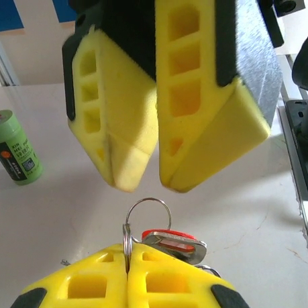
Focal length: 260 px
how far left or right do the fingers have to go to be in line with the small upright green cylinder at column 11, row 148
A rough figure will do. Probably 0.16m to the left.
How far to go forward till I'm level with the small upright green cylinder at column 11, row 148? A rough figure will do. 0.27m or so.
